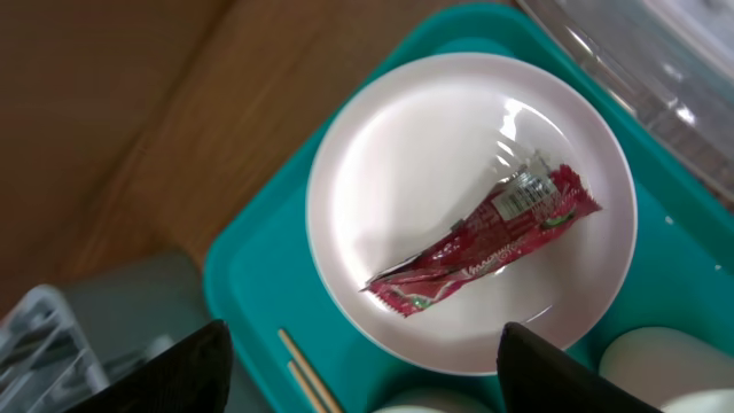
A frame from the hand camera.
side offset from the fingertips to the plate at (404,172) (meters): right by 0.026
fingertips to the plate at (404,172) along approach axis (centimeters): 16.1
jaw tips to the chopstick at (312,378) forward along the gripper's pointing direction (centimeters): 13.3
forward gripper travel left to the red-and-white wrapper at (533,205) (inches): 4.1
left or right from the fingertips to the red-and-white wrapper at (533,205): right
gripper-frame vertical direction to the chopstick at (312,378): down
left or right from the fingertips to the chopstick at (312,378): left
